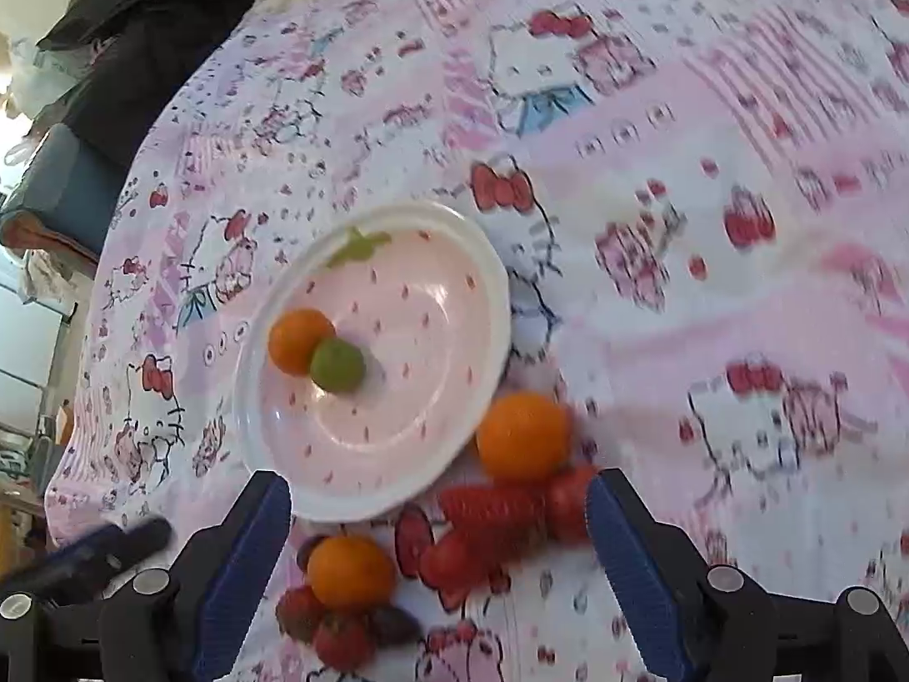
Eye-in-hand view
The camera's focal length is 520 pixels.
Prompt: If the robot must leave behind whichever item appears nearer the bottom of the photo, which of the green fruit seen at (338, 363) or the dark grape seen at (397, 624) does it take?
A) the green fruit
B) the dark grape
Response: A

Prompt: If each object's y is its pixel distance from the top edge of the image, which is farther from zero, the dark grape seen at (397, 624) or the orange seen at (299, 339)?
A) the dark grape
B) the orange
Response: A

